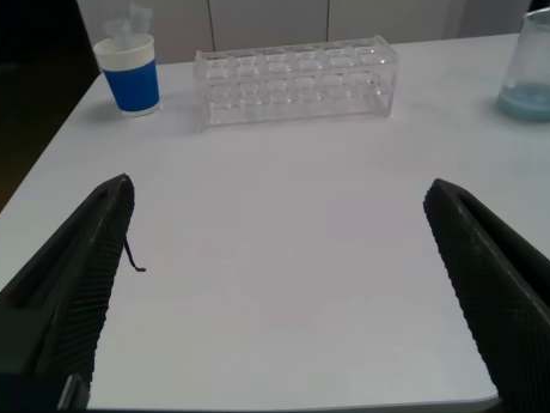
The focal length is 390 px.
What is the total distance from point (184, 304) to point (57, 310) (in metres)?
0.228

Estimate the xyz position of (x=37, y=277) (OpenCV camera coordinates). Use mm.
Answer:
(-48, 14, 75)

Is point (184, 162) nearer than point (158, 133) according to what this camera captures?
Yes

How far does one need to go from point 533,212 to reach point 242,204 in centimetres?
25.6

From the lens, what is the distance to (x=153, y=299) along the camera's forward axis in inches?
11.46

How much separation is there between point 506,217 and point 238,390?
26.9cm

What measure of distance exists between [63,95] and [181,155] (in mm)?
2464

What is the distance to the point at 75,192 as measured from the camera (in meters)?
0.396

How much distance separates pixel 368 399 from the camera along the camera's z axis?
0.773 feet

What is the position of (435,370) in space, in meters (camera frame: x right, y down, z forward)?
(0.100, 0.102, 0.249)

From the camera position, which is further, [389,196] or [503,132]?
[503,132]

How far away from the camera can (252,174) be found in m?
0.406

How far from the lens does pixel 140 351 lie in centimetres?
26.0

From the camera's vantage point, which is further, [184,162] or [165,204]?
[184,162]

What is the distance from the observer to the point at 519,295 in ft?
0.268

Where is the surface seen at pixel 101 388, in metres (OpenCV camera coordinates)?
(-0.113, 0.118, 0.241)

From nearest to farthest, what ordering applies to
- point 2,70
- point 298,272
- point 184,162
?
point 298,272 < point 184,162 < point 2,70

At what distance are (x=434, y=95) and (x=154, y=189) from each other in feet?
1.250

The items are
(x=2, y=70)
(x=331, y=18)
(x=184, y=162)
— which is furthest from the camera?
(x=2, y=70)

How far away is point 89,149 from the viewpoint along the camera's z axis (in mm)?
459

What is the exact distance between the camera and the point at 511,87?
1.516ft

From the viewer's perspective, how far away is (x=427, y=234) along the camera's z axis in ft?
1.099

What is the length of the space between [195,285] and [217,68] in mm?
282
